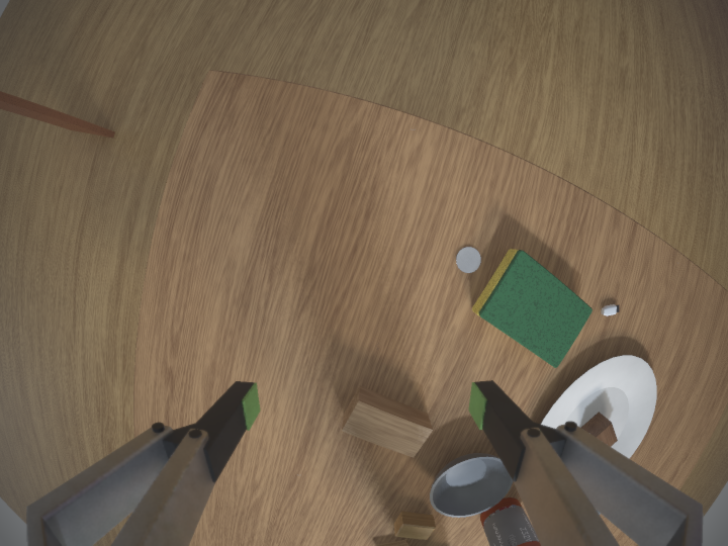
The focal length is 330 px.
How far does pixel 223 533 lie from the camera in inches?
12.87

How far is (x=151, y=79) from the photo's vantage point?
3.714 feet

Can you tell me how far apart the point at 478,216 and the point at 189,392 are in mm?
341

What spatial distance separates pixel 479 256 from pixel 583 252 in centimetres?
11.9

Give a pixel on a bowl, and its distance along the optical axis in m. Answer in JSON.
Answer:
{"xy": [469, 485], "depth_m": 0.306}

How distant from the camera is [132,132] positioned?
3.812ft

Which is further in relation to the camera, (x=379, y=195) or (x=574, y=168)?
(x=574, y=168)

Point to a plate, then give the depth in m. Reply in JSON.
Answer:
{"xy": [613, 397], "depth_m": 0.293}

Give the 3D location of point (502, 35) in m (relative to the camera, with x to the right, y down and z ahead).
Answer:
(0.613, -1.053, 1.097)

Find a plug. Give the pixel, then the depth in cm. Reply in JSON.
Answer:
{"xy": [610, 309], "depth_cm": 27.8}

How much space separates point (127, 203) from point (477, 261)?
4.997ft

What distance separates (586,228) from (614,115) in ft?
4.83

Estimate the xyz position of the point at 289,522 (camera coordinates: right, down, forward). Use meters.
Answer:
(-0.093, 0.312, 0.320)

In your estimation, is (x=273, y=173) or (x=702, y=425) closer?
(x=273, y=173)

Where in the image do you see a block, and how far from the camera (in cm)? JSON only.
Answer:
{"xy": [414, 525], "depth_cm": 29.2}

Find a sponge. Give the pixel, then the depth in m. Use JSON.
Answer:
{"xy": [533, 307], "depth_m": 0.260}

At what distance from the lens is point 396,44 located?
111.5 cm

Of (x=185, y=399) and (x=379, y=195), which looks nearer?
(x=379, y=195)

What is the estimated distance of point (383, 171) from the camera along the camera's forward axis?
27.5 centimetres

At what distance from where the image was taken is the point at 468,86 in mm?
1131

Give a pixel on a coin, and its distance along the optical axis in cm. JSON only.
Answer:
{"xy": [468, 259], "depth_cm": 28.0}

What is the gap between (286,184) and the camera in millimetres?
277

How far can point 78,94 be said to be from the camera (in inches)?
44.53
